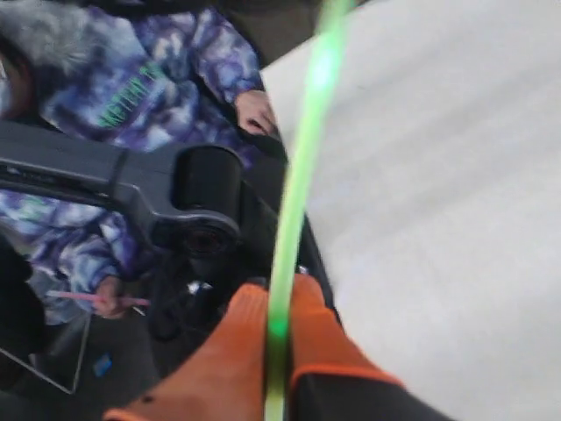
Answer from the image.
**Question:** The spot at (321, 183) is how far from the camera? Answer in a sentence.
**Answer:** I'd estimate 55.4 cm.

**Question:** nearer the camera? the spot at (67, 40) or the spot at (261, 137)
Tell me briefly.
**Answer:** Looks like the spot at (67, 40).

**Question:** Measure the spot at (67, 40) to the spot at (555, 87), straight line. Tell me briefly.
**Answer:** ~79.9 cm

